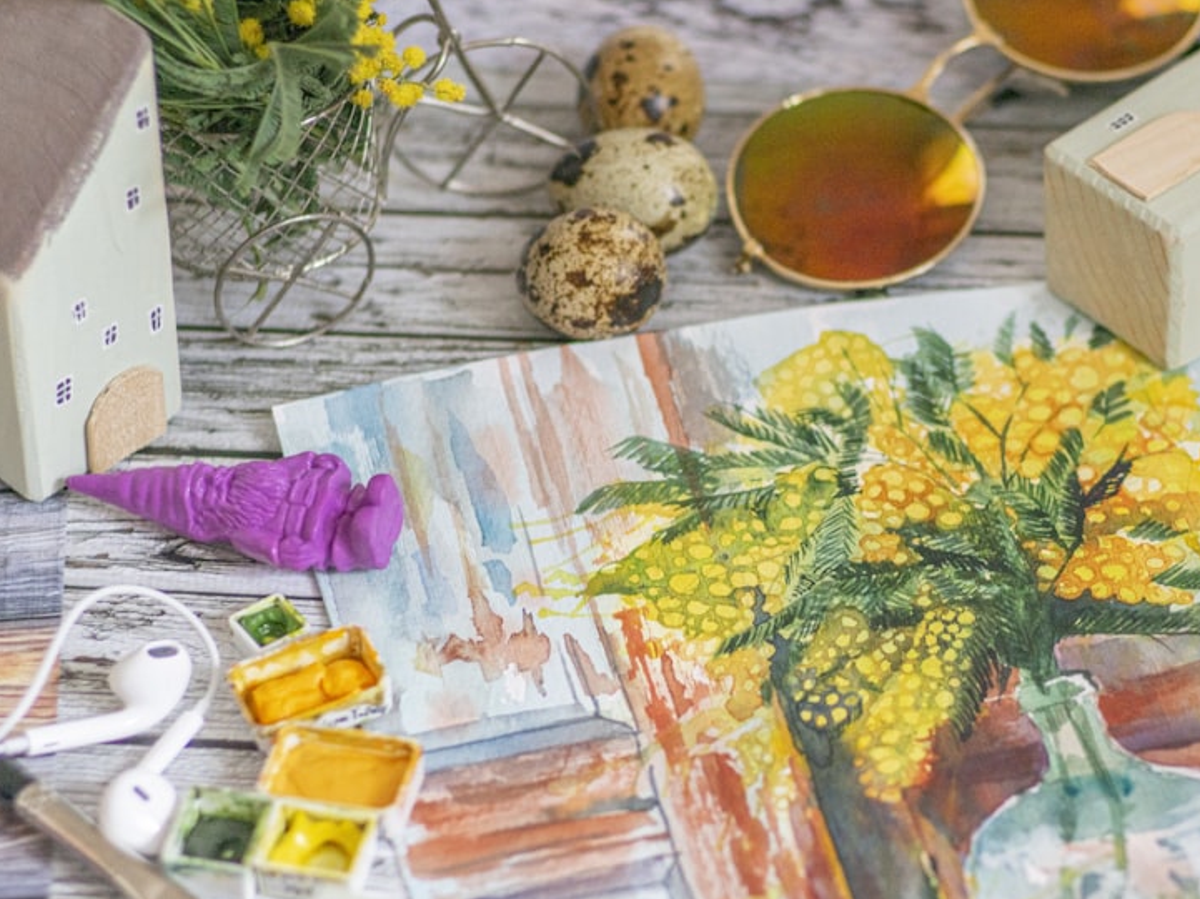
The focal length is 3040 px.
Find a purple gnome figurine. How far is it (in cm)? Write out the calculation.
Pixel: (265, 510)
Edges: (69, 483), (401, 523)
Size in the image = sqrt((401 - 69)^2 + (523 - 483)^2) = 334 px
True size ≈ 6.0 cm
Distance from the camera = focal length * true size / size in the image = 3040 * 6.0 / 334 = 54.6 cm
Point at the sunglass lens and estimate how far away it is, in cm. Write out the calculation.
Pixel: (854, 187)
Edges: (731, 190), (981, 183)
Size in the image = sqrt((981 - 731)^2 + (190 - 183)^2) = 250 px
True size ≈ 4.9 cm
Distance from the camera = focal length * true size / size in the image = 3040 * 4.9 / 250 = 59.6 cm
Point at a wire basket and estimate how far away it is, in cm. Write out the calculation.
Pixel: (282, 220)
Edges: (202, 275), (393, 119)
Size in the image = sqrt((393 - 202)^2 + (275 - 119)^2) = 247 px
True size ≈ 4.7 cm
Distance from the camera = focal length * true size / size in the image = 3040 * 4.7 / 247 = 57.8 cm
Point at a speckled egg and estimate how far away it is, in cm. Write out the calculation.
Pixel: (641, 182)
Edges: (560, 160), (716, 202)
Size in the image = sqrt((716 - 560)^2 + (202 - 160)^2) = 162 px
True size ≈ 3.2 cm
Distance from the camera = focal length * true size / size in the image = 3040 * 3.2 / 162 = 60.0 cm
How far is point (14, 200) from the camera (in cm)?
51.9
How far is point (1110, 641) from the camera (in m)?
0.535
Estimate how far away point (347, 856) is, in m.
0.501
